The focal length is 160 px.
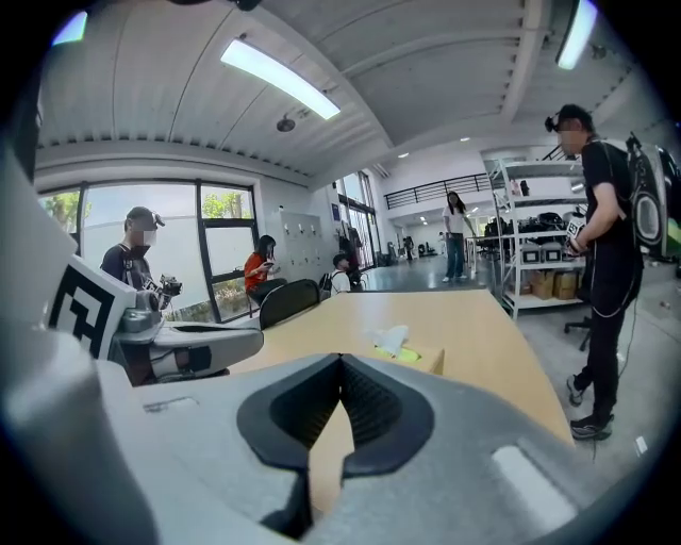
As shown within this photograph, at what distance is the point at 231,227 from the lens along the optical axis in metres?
2.076

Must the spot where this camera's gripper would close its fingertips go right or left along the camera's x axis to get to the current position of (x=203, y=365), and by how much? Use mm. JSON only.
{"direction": "left", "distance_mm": 106}

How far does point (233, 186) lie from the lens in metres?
2.065

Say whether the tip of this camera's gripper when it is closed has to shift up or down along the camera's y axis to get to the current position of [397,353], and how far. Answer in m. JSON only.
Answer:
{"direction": "down", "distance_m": 0.100}

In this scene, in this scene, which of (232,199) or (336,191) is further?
(336,191)

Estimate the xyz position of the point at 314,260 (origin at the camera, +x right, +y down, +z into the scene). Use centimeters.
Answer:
(-45.3, -20.7, 252.1)

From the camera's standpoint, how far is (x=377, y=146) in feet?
7.076

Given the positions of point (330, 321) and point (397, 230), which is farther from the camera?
point (397, 230)

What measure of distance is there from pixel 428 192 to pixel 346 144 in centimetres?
294.7

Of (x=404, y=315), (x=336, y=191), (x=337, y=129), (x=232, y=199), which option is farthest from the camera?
(x=336, y=191)

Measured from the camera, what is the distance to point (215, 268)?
6.190 ft

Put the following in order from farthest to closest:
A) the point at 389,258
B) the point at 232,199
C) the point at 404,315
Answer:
the point at 389,258 > the point at 232,199 > the point at 404,315

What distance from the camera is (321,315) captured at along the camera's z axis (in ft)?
2.662

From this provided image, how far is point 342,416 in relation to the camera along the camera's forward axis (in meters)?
0.241

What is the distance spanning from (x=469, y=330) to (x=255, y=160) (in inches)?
119.65

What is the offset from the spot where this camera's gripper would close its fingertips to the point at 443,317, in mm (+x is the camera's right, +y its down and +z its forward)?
(393, 118, 444)

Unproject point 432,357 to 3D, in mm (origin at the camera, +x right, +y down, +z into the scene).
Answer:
(159, 149, 246)

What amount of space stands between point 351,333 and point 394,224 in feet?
15.888

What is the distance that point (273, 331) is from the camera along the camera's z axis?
2.194 feet

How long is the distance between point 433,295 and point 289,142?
2556 millimetres

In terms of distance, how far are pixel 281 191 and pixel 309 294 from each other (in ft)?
7.776

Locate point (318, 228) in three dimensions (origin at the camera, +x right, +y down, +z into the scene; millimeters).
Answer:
(-410, -762, 2647)

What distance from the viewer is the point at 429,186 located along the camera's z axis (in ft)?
12.598

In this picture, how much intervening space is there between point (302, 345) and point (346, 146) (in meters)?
2.845

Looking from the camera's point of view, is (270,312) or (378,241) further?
(378,241)

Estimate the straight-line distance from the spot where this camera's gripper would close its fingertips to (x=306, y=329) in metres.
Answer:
0.613

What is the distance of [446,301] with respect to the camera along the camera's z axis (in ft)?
2.281
